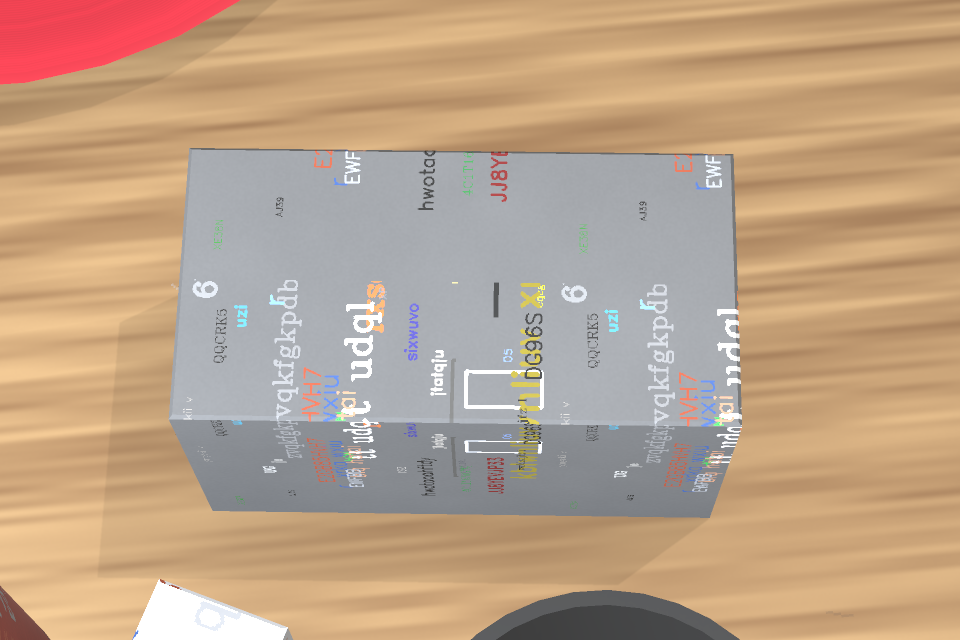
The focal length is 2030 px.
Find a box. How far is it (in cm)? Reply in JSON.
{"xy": [458, 331], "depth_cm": 43.7}
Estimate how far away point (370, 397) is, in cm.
43.2
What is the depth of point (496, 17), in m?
0.548
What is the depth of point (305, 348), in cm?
43.6
